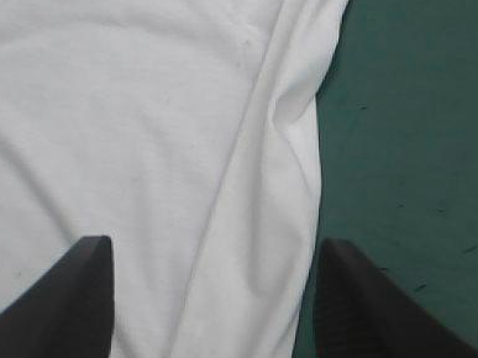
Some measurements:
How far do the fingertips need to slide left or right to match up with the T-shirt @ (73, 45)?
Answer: Close to 9.0 cm to the left.
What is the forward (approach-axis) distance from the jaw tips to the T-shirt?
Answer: 28.6 cm from the fingertips.
